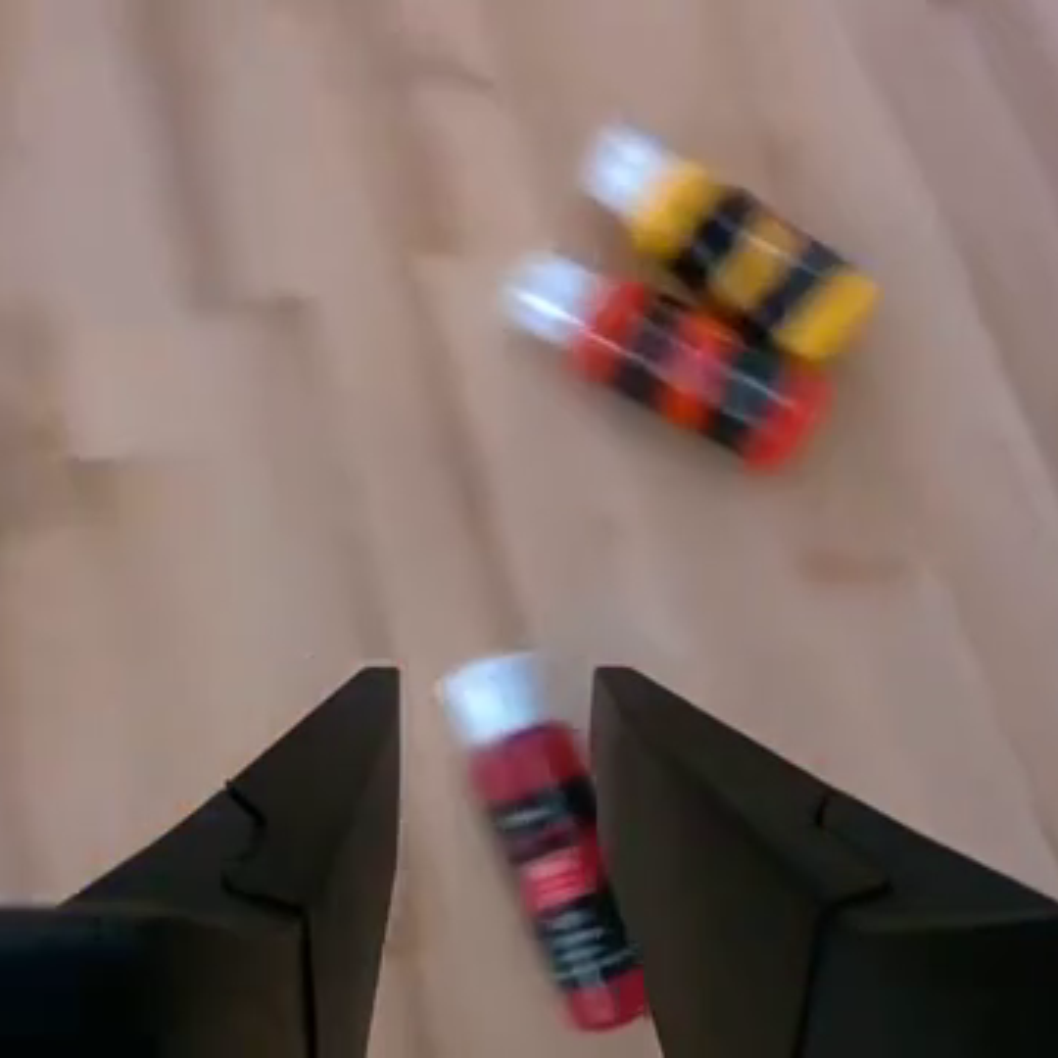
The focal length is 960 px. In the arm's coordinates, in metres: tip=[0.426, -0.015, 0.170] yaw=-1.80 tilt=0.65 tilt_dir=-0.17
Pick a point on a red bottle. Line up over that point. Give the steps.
Red bottle: pixel (521, 747)
Spot straight below the gripper: (484, 777)
Error right in the picture ≈ 0.010 m
Error up in the picture ≈ 0.007 m
Picture right, in the arm's axes = (cos(yaw), sin(yaw)) = (cos(-1.80), sin(-1.80)) = (-0.227, -0.974)
Picture up, in the arm's axes = (-sin(yaw), cos(yaw)) = (0.974, -0.227)
Move = error right × picture right + error up × picture up = 0.010 × (-0.227, -0.974) + 0.007 × (0.974, -0.227) = (0.005, -0.011) m
New position = tip + move = (0.426, -0.015) + (0.005, -0.011) = (0.431, -0.026) m
Length of the move = √(0.005² + (-0.011)²) = 0.012 m
Lined up before the move (within 0.02 m)? 0.012 < 0.02, so yes
